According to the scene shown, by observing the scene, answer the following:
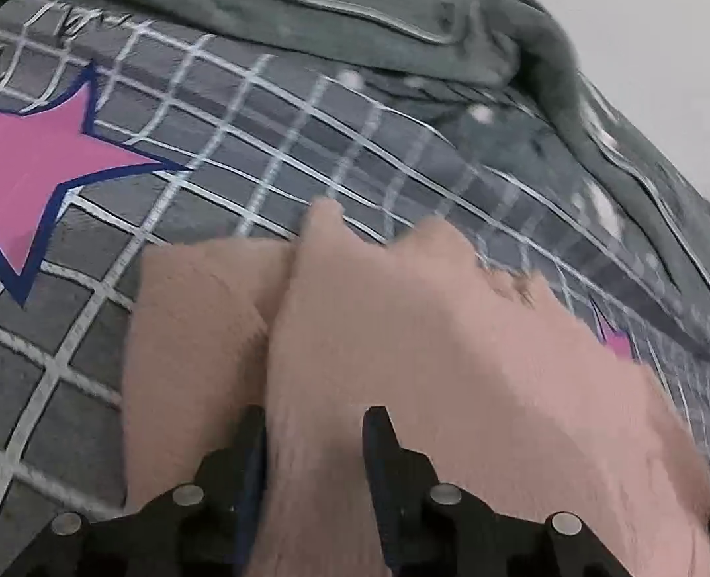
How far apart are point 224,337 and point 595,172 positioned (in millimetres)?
385

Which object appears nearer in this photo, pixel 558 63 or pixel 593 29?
pixel 558 63

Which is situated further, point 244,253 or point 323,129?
point 323,129

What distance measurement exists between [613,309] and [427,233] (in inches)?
10.07

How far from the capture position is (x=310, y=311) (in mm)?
145

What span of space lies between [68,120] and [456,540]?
274 mm

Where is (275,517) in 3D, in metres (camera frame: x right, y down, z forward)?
(-0.019, 0.058, 0.091)

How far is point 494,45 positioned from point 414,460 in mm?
342

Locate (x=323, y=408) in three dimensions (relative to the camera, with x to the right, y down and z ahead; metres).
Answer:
(-0.009, 0.037, 0.123)

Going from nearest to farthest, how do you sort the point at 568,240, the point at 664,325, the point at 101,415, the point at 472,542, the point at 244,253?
1. the point at 472,542
2. the point at 101,415
3. the point at 244,253
4. the point at 568,240
5. the point at 664,325

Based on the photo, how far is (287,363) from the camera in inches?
4.99

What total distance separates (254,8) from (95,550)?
0.322 meters

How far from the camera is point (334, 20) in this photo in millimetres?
267

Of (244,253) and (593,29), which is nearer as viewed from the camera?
(244,253)

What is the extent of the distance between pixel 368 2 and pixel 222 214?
23.4 centimetres

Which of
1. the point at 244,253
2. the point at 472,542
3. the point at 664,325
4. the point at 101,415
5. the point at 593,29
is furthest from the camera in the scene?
the point at 593,29

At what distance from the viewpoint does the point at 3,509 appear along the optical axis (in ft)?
0.225

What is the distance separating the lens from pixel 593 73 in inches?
22.36

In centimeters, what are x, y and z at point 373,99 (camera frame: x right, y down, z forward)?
(1.6, -13.9, 27.7)

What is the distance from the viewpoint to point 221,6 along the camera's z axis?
235 millimetres

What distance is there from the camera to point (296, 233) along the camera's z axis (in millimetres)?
213

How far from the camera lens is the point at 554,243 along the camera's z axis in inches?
12.98

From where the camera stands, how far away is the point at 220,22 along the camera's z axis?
0.238 meters
